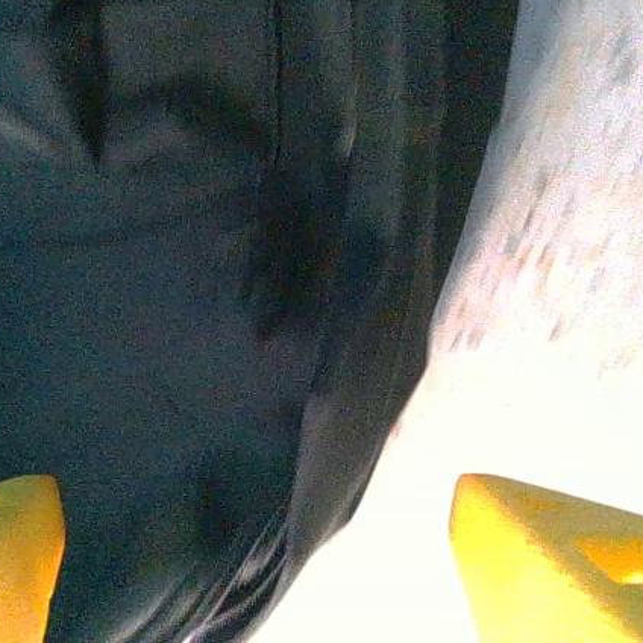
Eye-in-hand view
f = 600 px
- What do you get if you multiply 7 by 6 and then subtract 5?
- You get 37.
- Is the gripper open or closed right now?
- Open.
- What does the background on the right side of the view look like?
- Bright, whitish and speckled, with motion blur.
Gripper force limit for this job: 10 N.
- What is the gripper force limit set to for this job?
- The gripper force limit is 10 N.
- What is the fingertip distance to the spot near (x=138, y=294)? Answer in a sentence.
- Distance from the claw tips to the spot near (x=138, y=294) is estimated at 0.12 meters.
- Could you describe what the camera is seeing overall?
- A large expanse of dark, wrinkled, fabric-like material fills the left and middle of the view. To the right is a bright, overexposed area with blurry speckles, and two yellow fingertips poke in at the lower left and lower right corners.
